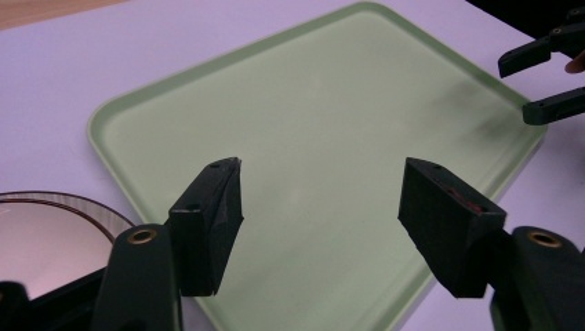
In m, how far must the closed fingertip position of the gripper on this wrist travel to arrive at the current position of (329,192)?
0.128

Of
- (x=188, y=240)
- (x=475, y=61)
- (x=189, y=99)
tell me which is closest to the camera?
(x=188, y=240)

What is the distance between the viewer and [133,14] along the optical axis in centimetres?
32.8

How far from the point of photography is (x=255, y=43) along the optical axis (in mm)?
315

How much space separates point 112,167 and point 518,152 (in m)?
0.363

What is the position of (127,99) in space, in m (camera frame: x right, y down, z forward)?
(-0.140, -0.056, 0.252)

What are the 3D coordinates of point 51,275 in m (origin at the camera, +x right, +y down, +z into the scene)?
(-0.143, 0.065, 0.176)

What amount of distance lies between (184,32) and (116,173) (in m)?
0.184

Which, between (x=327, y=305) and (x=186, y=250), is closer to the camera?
(x=186, y=250)

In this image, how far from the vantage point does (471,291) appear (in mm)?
75

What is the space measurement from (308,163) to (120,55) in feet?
0.698

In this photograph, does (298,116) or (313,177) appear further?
(298,116)

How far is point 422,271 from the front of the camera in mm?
216

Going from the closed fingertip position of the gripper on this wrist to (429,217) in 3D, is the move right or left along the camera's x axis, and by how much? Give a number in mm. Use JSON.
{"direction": "right", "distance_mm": 30}

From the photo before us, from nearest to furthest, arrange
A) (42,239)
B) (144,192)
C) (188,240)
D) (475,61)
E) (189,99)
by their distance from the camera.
(188,240) → (42,239) → (144,192) → (189,99) → (475,61)

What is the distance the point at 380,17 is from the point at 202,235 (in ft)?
1.337

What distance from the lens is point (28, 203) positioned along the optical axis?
179 mm

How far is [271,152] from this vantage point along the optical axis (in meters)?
0.252

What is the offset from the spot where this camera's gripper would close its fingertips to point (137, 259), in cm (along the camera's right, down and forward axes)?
(-4.2, 1.2, -5.2)

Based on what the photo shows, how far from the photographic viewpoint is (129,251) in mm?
64

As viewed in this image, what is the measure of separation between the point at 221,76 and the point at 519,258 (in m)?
0.281

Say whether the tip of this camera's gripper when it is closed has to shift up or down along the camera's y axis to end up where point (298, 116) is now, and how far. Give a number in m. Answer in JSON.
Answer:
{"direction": "up", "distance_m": 0.053}

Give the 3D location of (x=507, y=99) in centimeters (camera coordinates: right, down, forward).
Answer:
(24.1, -7.4, 33.4)

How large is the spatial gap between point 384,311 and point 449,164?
14.9 cm

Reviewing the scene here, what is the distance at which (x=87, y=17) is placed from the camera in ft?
1.028

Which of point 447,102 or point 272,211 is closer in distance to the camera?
point 272,211

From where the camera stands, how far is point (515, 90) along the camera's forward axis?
1.083 ft
